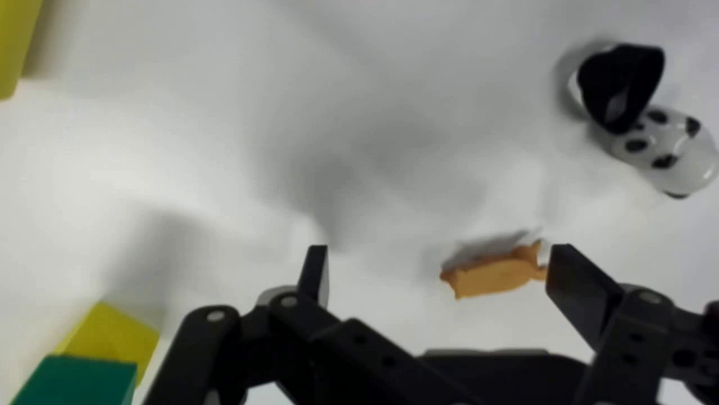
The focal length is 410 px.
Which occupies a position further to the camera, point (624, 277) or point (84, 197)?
point (624, 277)

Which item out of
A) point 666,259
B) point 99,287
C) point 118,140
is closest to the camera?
point 118,140

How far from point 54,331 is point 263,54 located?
0.469ft

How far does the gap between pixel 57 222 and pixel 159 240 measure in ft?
0.114

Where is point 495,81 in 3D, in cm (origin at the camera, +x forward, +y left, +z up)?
(15.4, -5.0, 4.6)

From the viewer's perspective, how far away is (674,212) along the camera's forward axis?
0.196 m

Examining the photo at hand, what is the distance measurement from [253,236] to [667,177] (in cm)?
17.3

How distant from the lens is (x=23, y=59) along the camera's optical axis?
119 millimetres

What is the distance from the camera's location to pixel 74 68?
0.131 meters

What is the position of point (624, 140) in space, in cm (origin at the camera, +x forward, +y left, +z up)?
(16.3, -10.4, 2.5)

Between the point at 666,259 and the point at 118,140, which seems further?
the point at 666,259

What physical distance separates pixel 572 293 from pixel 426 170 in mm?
69

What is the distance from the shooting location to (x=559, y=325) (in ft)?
0.713

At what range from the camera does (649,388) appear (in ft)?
0.244

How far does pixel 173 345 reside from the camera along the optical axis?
0.315 feet

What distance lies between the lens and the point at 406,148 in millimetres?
160

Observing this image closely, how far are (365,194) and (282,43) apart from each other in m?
0.064

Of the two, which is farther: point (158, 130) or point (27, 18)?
point (158, 130)

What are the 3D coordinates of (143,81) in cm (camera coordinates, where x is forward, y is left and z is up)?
(13.5, 7.2, 4.1)

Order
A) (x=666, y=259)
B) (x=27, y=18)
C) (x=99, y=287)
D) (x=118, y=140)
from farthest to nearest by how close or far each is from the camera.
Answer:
(x=666, y=259), (x=99, y=287), (x=118, y=140), (x=27, y=18)

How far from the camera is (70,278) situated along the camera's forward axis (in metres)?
0.161

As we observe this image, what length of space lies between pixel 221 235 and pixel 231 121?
0.046 m

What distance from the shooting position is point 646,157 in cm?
16.1
